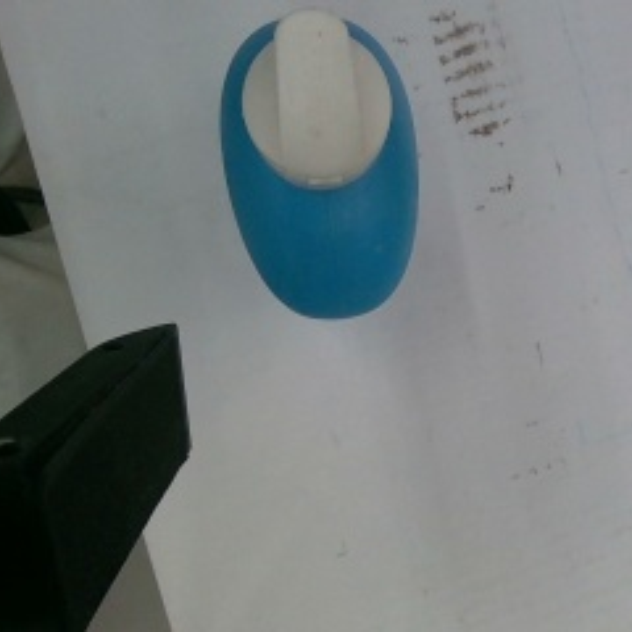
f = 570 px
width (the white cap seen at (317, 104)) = 3.1 cm.
